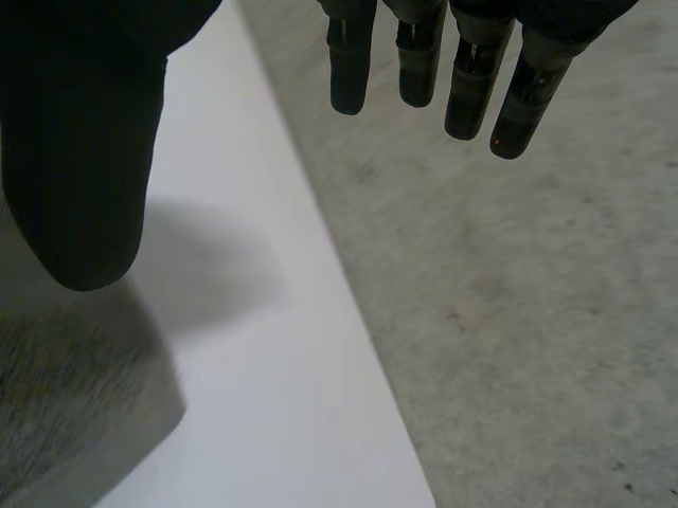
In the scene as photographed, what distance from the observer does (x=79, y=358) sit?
0.561 ft

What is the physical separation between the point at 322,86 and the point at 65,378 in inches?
18.15

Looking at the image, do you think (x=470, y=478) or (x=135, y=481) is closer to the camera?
(x=135, y=481)

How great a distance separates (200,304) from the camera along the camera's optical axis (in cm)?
25.0

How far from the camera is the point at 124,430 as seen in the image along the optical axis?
0.178 metres

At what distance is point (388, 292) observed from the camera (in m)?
0.517

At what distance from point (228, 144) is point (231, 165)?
0.025 m

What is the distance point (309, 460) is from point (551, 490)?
339 mm

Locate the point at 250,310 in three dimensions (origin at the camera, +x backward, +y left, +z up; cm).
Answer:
(-29.6, 6.0, -4.3)

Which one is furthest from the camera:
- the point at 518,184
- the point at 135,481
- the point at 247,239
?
the point at 518,184

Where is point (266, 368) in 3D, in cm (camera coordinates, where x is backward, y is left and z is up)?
(-28.8, 4.8, -8.2)

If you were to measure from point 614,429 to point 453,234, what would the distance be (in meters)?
0.271

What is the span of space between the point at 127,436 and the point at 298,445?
5.41 inches

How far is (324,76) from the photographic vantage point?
0.531m

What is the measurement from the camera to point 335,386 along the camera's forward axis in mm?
378

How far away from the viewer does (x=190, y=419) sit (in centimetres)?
21.0

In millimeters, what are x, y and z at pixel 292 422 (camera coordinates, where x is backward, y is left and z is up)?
(-292, 30, -121)

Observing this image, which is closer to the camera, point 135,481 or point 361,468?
point 135,481

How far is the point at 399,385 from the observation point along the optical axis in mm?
517

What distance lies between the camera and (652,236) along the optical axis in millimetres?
427

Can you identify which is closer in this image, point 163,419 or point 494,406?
point 163,419

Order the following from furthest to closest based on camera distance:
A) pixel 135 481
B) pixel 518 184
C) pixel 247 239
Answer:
pixel 518 184
pixel 247 239
pixel 135 481

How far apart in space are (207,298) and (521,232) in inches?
14.15
